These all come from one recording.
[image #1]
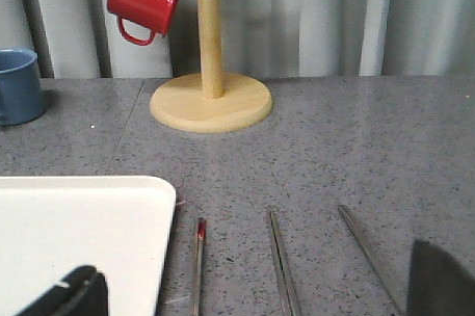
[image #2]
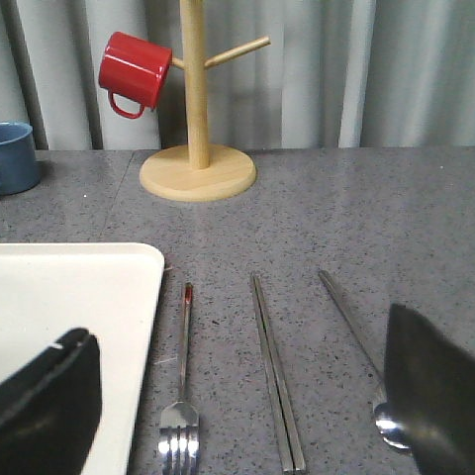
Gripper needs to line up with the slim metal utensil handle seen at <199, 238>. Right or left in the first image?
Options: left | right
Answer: left
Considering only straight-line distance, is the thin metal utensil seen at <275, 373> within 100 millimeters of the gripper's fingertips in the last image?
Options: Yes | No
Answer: No
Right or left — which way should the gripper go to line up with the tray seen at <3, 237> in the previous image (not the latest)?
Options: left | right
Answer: left
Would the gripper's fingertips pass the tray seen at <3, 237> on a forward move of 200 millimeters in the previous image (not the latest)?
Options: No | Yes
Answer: No
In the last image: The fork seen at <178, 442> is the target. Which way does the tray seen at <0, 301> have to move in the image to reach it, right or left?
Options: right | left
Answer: right
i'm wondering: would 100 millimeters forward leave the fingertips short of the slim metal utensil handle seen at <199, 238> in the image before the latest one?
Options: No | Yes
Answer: Yes
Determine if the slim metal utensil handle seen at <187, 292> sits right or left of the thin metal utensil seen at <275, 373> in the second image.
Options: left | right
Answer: left
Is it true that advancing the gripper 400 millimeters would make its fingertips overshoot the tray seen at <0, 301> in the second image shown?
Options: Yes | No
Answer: Yes
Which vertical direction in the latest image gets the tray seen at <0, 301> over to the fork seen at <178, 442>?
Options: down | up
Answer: down
